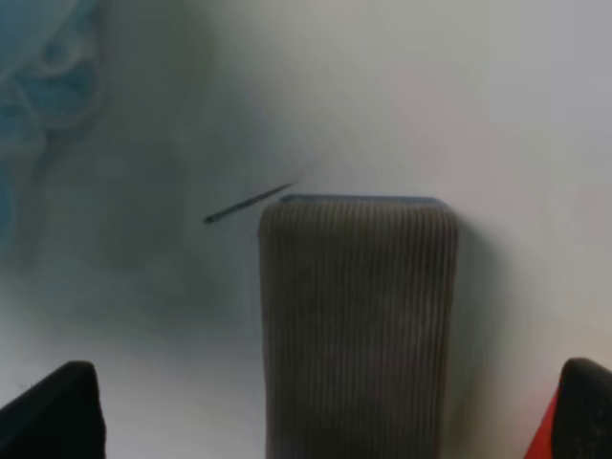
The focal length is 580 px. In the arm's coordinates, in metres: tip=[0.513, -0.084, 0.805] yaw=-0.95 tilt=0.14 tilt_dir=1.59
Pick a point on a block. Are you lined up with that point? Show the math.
Block: pixel (359, 326)
Where the gripper would land: (332, 280)
Error right in the picture ≈ 0.008 m
Error up in the picture ≈ -0.014 m
Picture right, in the arm's axes = (cos(yaw), sin(yaw)) = (cos(-0.95), sin(-0.95)) = (0.582, -0.813)
Picture up, in the arm's axes = (-sin(yaw), cos(yaw)) = (0.813, 0.582)
Move = error right × picture right + error up × picture up = 0.008 × (0.582, -0.813) + (-0.014) × (0.813, 0.582) = (-0.007, -0.015) m
Goal = tip + move = (0.513, -0.084) + (-0.007, -0.015) = (0.506, -0.099) m
Distance to move = √((-0.007)² + (-0.015)²) = 0.017 m
Lined up (within 0.02 m)? 0.017 < 0.02, so yes
